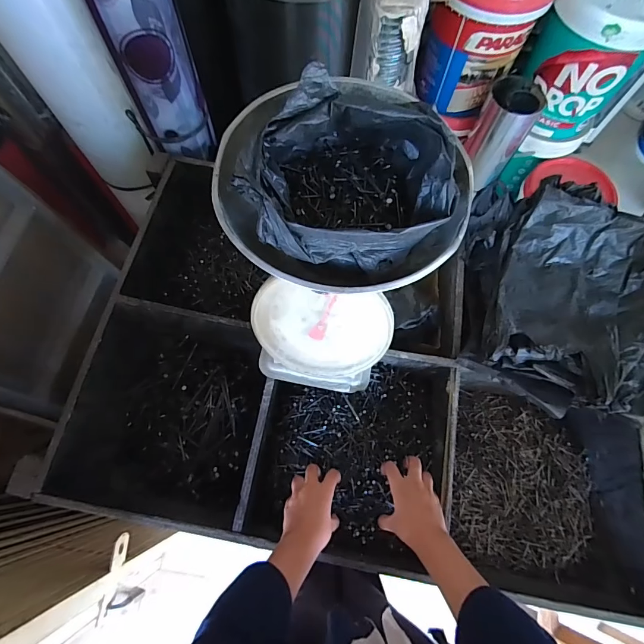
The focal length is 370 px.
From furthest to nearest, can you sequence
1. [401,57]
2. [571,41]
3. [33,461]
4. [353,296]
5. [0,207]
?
[571,41], [0,207], [401,57], [33,461], [353,296]

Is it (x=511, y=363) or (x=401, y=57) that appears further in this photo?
(x=401, y=57)

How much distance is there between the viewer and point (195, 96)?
26.79 inches

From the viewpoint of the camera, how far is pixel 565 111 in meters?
1.176

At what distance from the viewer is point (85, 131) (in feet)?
2.444

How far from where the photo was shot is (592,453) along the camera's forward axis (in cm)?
65.9

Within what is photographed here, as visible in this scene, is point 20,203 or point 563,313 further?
point 20,203

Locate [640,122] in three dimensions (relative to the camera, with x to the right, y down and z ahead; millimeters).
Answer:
(1570, -980, 1862)

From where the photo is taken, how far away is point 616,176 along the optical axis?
193.2 cm

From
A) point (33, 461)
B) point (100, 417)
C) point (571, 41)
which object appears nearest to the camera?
point (33, 461)

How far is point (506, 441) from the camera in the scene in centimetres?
69.1

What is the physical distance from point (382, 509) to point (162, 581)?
0.955m

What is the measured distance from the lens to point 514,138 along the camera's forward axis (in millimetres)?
1185

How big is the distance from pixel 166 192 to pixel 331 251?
21.97 inches

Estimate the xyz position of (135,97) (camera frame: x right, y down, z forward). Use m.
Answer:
(-0.320, -0.386, 0.638)

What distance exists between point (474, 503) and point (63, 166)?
1405mm

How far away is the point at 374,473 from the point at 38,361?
1062 millimetres

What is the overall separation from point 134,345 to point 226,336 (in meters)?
0.173

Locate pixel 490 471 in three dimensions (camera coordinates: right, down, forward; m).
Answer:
(0.300, 0.268, 0.669)

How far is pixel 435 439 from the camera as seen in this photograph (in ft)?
2.016

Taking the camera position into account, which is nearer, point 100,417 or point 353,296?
point 353,296

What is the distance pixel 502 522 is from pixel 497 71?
4.069ft

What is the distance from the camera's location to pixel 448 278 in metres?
0.689
